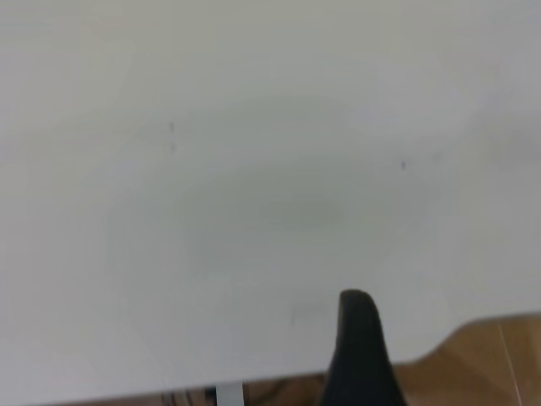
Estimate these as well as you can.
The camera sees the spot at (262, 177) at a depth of 18 in.
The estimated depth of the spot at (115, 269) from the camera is 17 in.
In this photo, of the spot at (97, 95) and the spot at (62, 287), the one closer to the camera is the spot at (62, 287).
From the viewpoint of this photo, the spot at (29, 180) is 19 in away.
